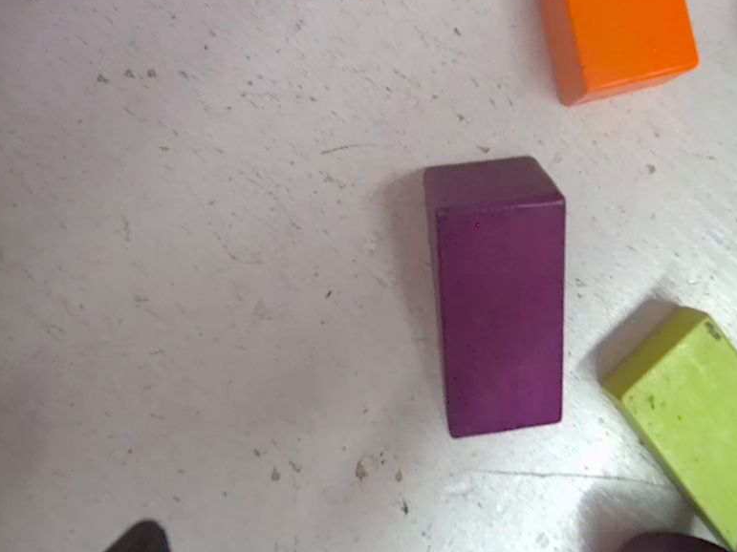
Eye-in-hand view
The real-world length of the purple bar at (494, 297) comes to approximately 6.2 cm.
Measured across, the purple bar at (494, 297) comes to 2.9 cm.
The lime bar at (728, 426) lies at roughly 15.2 cm from the camera.
